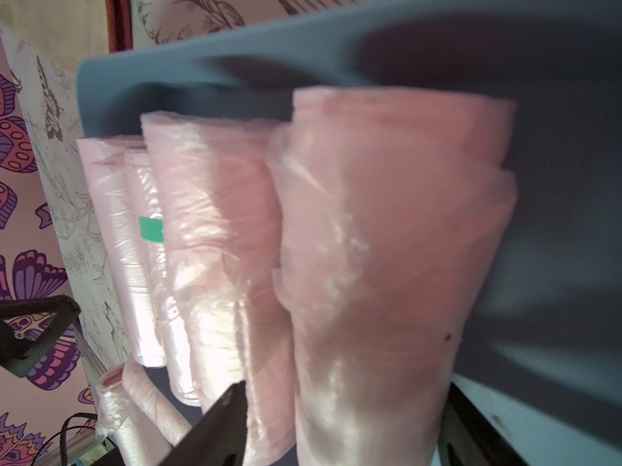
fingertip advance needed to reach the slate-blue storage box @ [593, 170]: 0.007 m.
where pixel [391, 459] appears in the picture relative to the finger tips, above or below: Below.
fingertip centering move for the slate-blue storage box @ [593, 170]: 0.062 m right, then 0.072 m up.
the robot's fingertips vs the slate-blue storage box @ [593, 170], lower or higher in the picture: Lower.
